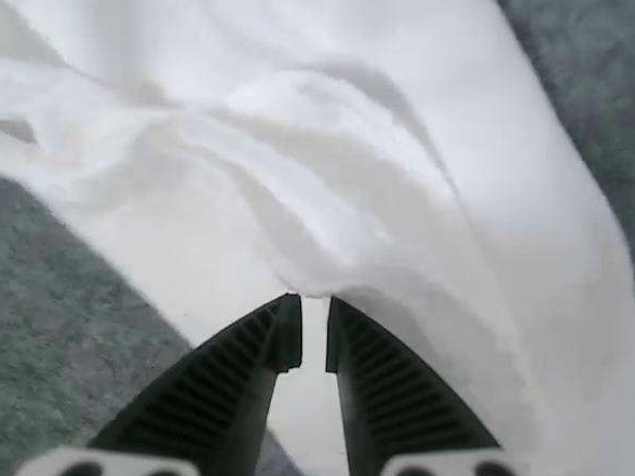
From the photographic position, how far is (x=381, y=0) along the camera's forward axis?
0.109 meters

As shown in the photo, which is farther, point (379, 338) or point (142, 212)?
point (142, 212)

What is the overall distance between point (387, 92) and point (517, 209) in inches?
1.88

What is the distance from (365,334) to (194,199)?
0.192 feet

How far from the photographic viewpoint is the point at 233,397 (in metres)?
0.095

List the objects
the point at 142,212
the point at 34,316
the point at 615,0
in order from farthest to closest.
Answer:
the point at 34,316 → the point at 142,212 → the point at 615,0

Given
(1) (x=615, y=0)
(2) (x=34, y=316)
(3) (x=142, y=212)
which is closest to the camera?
(1) (x=615, y=0)

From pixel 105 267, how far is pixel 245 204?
0.181 ft

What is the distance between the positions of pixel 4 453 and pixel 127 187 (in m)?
0.150

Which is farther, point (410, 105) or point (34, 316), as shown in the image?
point (34, 316)

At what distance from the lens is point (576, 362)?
5.96 inches

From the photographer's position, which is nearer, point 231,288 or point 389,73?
point 389,73

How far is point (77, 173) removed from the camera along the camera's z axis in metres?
0.133

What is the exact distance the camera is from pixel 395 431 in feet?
0.283

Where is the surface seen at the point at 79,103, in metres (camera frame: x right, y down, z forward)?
(-0.060, -0.034, 0.124)

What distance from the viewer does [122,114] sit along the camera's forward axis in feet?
0.405

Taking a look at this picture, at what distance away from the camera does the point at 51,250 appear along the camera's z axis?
0.154 m

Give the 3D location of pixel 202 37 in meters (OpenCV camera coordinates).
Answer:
(-0.028, -0.049, 0.119)

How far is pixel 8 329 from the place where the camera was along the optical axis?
0.173m

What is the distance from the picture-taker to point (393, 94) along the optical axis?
0.383 feet

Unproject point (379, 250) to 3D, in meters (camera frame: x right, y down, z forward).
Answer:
(0.017, 0.004, 0.133)

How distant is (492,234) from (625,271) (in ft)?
0.137

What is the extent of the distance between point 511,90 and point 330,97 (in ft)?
0.143
